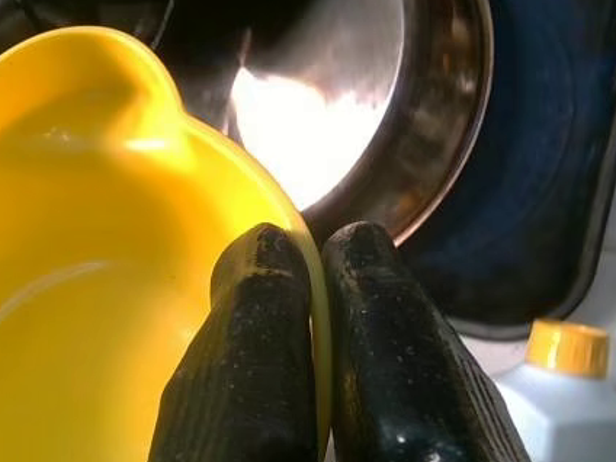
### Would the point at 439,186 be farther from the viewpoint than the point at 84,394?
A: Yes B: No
A

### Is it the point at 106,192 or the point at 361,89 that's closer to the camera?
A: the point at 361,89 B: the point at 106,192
B

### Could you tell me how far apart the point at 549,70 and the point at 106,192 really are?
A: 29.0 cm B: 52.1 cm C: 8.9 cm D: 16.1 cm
A

